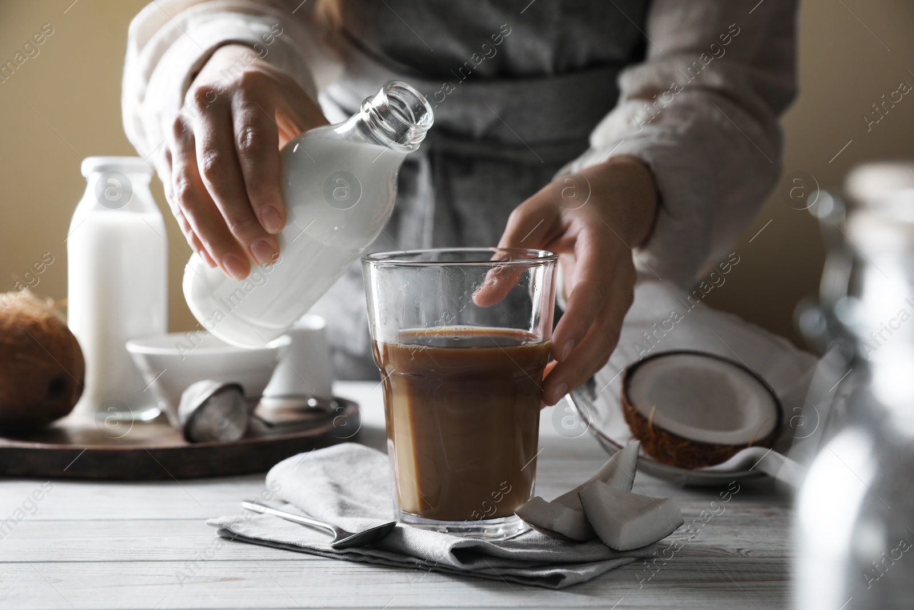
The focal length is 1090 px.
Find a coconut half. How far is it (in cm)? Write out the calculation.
Position in the image: (698, 408)
Edge pixels: (621, 397), (781, 421)
Size in the image = √((781 − 621)² + (421 − 397)²) = 162 px
True size ≈ 11.2 cm
Distance from the camera = focal length × true size / size in the image = 1090 × 11.2 / 162 = 75.4 cm
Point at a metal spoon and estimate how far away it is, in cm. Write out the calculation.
Position in the image: (336, 531)
Edge pixels: (241, 504), (386, 535)
Size in the image = √((386 − 241)² + (535 − 504)²) = 148 px
True size ≈ 8.0 cm
Distance from the camera = focal length × true size / size in the image = 1090 × 8.0 / 148 = 58.9 cm
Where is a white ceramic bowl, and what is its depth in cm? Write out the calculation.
Position in the image: (201, 364)
Edge pixels: (137, 366), (278, 361)
Size in the image = √((278 − 137)² + (366 − 361)²) = 141 px
True size ≈ 10.7 cm
Distance from the camera = focal length × true size / size in the image = 1090 × 10.7 / 141 = 82.7 cm
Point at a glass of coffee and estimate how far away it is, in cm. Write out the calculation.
Position in the image: (461, 379)
Edge pixels: (458, 248), (464, 533)
Size in the image = √((464 − 458)² + (533 − 248)²) = 285 px
True size ≈ 16.0 cm
Distance from the camera = focal length × true size / size in the image = 1090 × 16.0 / 285 = 61.2 cm
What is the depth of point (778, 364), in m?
0.870
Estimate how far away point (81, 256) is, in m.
0.901
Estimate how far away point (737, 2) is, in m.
1.008
